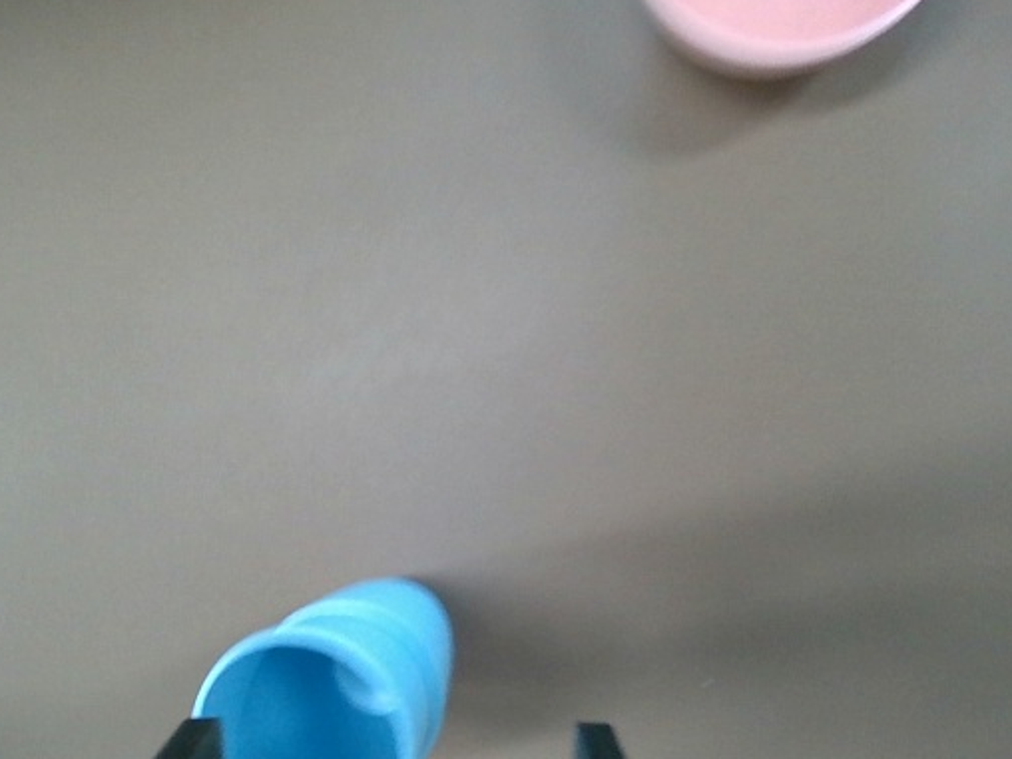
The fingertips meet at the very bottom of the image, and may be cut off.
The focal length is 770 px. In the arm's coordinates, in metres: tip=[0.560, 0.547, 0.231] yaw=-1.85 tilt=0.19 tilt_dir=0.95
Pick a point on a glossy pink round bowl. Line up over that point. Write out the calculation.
Glossy pink round bowl: pixel (750, 34)
Going straight down, the gripper lands at: (510, 567)
Error right in the image ≈ 0.108 m
Error up in the image ≈ 0.237 m
Image right, in the arm's axes = (cos(yaw), sin(yaw)) = (cos(-1.85), sin(-1.85)) = (-0.276, -0.961)
Image up, in the arm's axes = (-sin(yaw), cos(yaw)) = (0.961, -0.276)
Move = error right × image right + error up × image up = 0.108 × (-0.276, -0.961) + 0.237 × (0.961, -0.276) = (0.198, -0.169) m
New position = tip + move = (0.560, 0.547) + (0.198, -0.169) = (0.758, 0.378) m
Length of the move = √(0.198² + (-0.169)²) = 0.260 m
Lined up already (within 0.02 m)? 0.260 ≥ 0.02, so no
